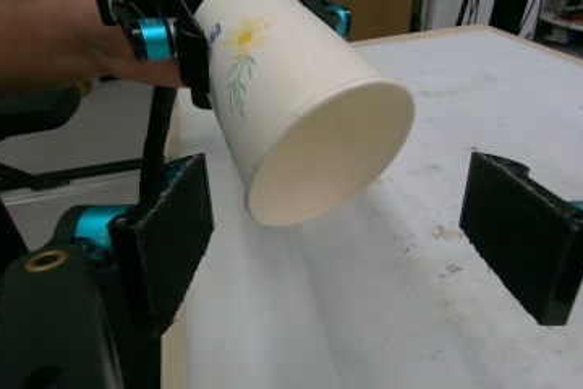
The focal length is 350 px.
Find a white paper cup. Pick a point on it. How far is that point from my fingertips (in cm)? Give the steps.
Where the fingertips would meet: at (336, 214), depth ~ 11.2 cm
White paper cup: at (314, 115), depth ~ 9.7 cm
Ahead = object depth - fingertip depth = 9.7 - 11.2 = -1.5 cm
Right of the fingertips ~ -0.7 cm
Down from the fingertips ~ -2.8 cm
Straight-line distance = sqrt(ahead**2 + right**2 + down**2) = sqrt((-1.5)**2 + (-0.7)**2 + (-2.8)**2) = 3.3 cm
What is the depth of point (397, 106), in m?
0.113
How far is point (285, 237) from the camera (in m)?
0.246
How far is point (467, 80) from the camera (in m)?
0.433
